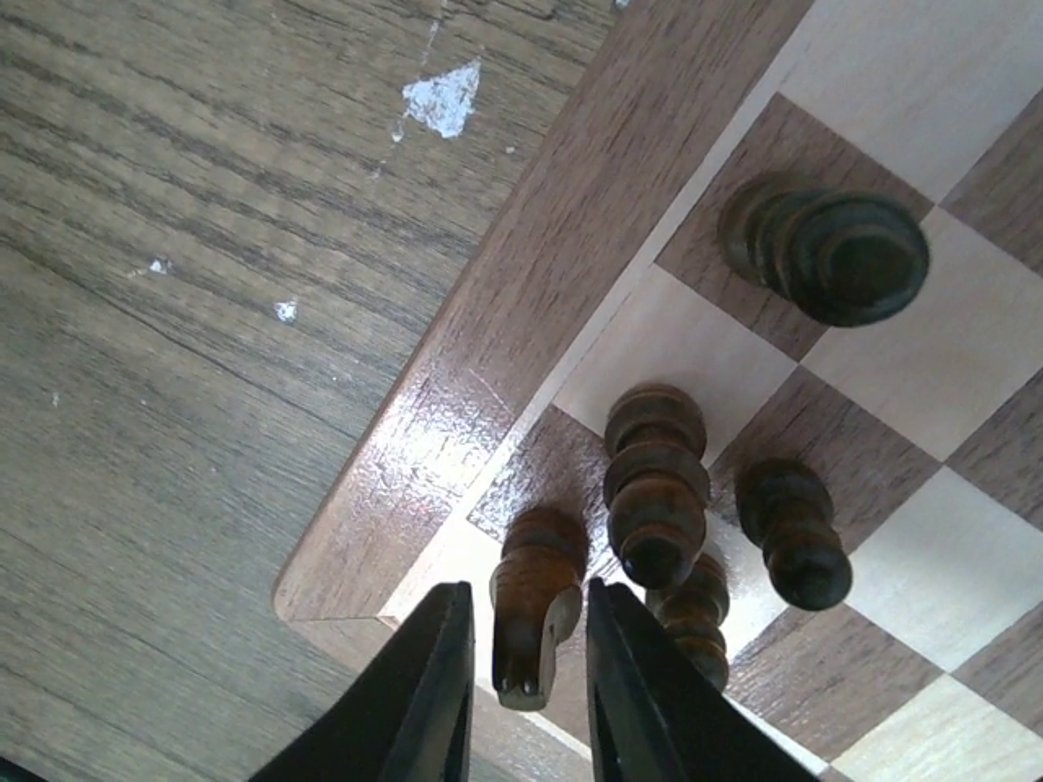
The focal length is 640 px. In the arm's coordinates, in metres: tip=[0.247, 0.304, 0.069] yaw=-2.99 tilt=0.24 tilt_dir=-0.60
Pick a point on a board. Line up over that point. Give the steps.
Board: at (489, 326)
Where the gripper would land: (530, 616)
Gap right in the picture ≈ -0.012 m
Gap up in the picture ≈ 0.039 m
Picture right, in the arm's axes = (cos(yaw), sin(yaw)) = (cos(-2.99), sin(-2.99)) = (-0.989, -0.151)
Picture up, in the arm's axes = (-sin(yaw), cos(yaw)) = (0.151, -0.989)
Move = gap right × picture right + gap up × picture up = -0.012 × (-0.989, -0.151) + 0.039 × (0.151, -0.989) = (0.018, -0.037) m
Goal = tip + move = (0.247, 0.304) + (0.018, -0.037) = (0.265, 0.267) m
Length of the move = √(0.018² + (-0.037)²) = 0.041 m
Already lined up (within 0.02 m)? 0.041 ≥ 0.02, so no
